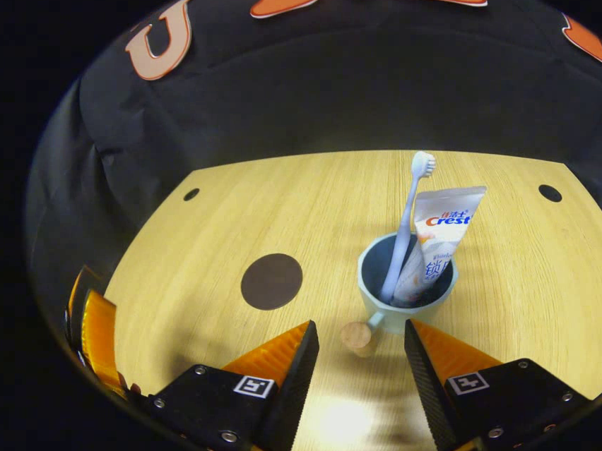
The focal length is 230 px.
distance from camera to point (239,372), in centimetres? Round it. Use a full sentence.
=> The depth of point (239,372) is 8 cm.
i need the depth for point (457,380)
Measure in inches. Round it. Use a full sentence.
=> In camera coordinates, point (457,380) has a depth of 2 in.
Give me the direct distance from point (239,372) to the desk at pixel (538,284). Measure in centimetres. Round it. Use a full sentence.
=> Point (239,372) and the desk at pixel (538,284) are 30 cm apart.
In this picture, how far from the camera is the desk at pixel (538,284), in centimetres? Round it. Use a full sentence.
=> The camera is separated from the desk at pixel (538,284) by 14 cm.
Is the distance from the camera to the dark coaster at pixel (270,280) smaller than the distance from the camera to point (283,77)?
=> yes
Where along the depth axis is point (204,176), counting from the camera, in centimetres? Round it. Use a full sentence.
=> The camera is separated from point (204,176) by 60 cm.
